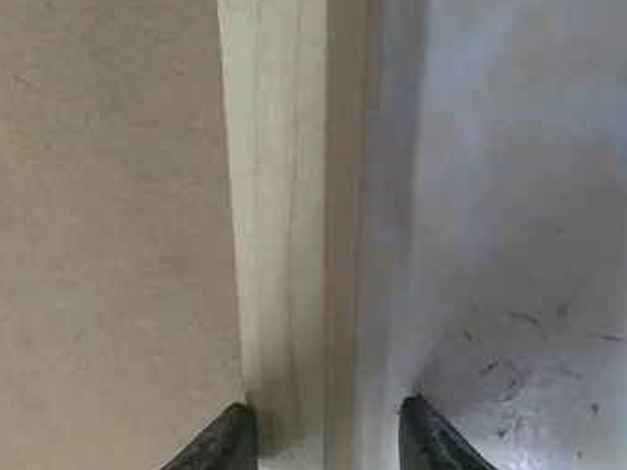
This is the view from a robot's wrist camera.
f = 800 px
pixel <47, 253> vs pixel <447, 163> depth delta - 34 millimeters
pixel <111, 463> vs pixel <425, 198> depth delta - 59 millimeters
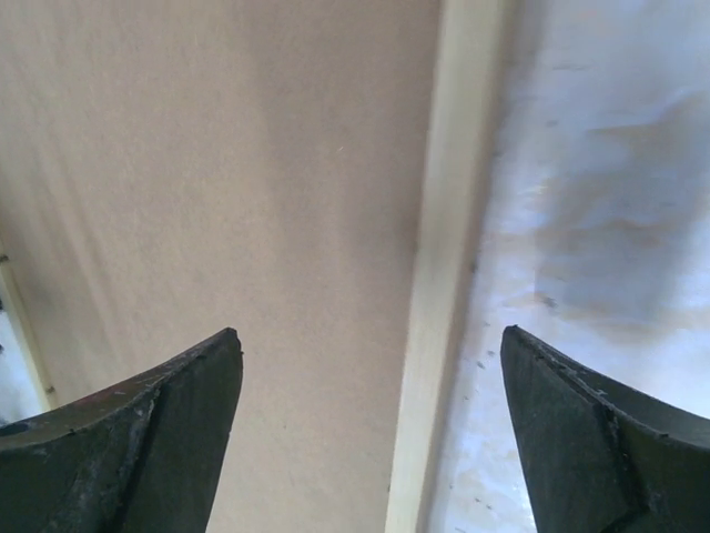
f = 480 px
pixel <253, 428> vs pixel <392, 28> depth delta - 134 millimeters
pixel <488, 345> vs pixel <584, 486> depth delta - 89 millimeters
